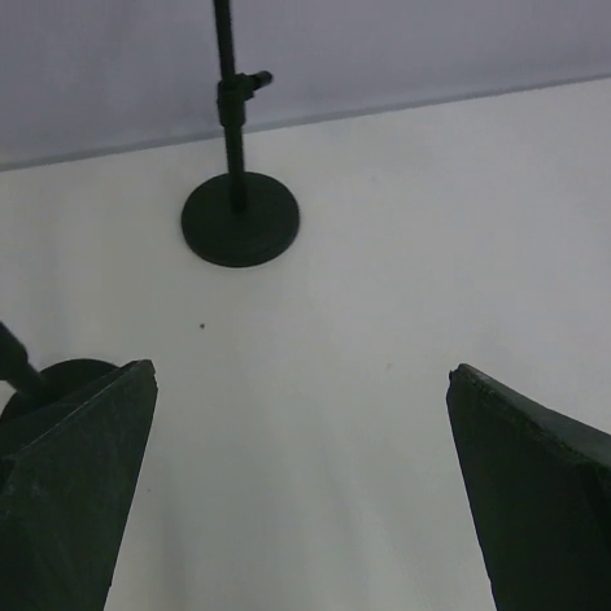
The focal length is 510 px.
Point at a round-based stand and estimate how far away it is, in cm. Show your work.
Location: (228, 239)
Edges: (182, 219), (299, 219)
Size in the image = 299 - 182 = 117 px
Actual size ≈ 11.0 cm
Distance from the camera = focal length * actual size / size in the image = 510 * 11.0 / 117 = 47.9 cm
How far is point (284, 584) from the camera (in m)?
0.322
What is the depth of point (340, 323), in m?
0.431
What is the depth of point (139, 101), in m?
0.548
